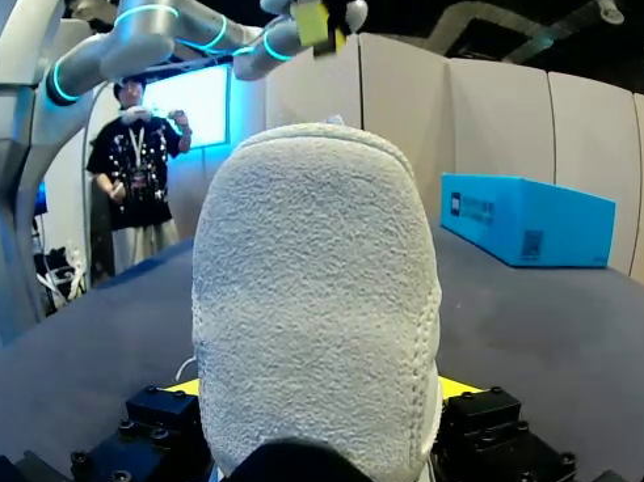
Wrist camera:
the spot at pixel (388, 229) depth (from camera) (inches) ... 2.6
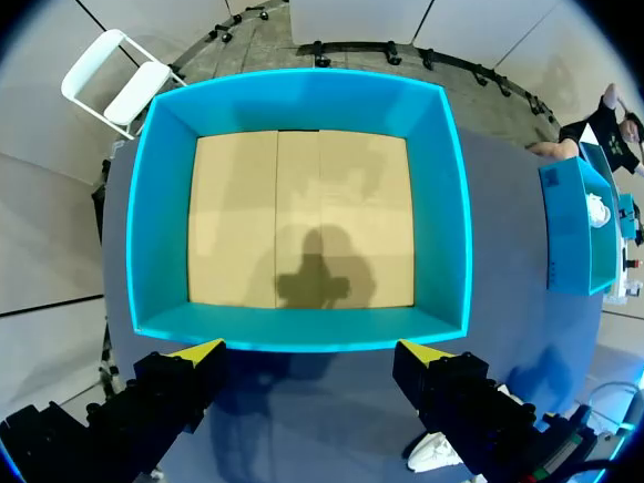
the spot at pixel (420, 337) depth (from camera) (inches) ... 8.1
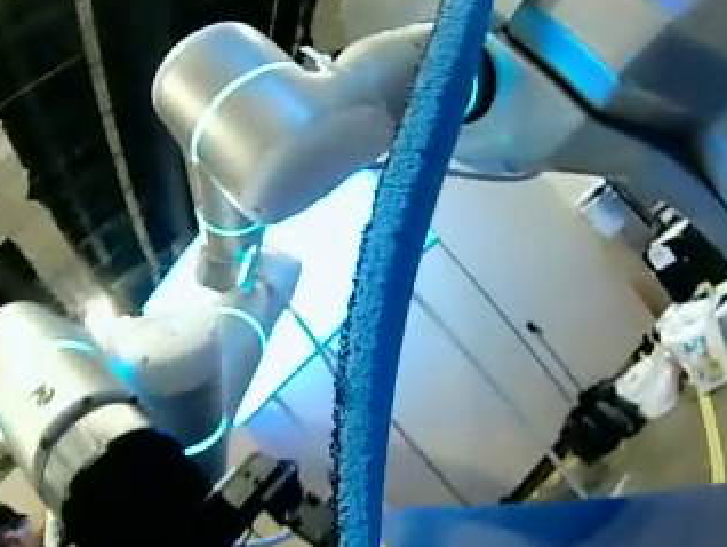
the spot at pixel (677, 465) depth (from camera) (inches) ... 55.5
